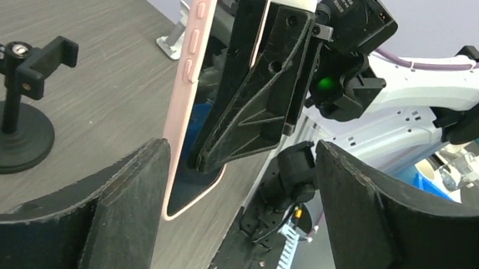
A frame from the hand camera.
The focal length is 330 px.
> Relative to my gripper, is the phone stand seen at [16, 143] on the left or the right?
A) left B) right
A) left
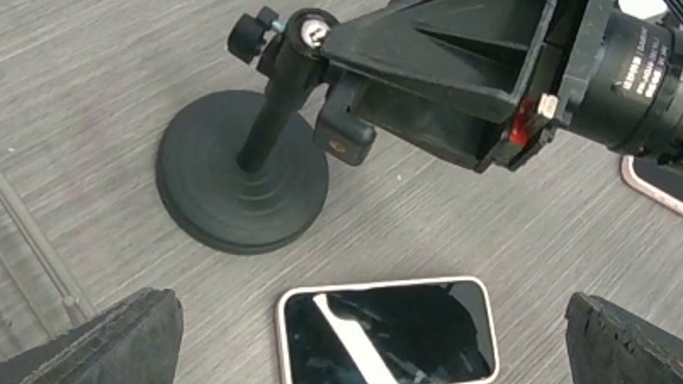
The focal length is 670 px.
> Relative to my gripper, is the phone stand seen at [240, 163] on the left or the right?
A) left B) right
A) left
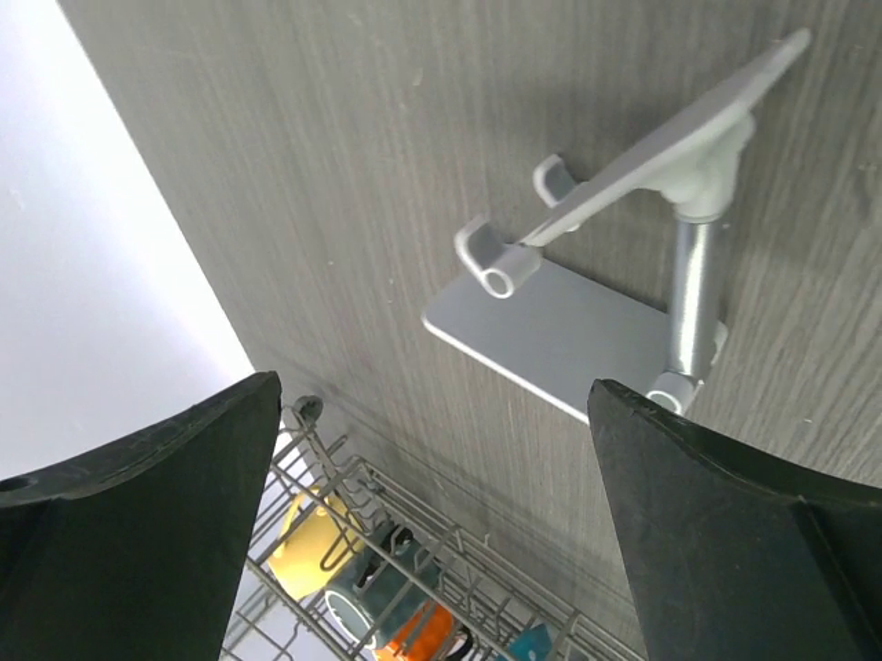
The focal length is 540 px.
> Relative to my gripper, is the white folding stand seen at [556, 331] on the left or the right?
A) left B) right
B) right
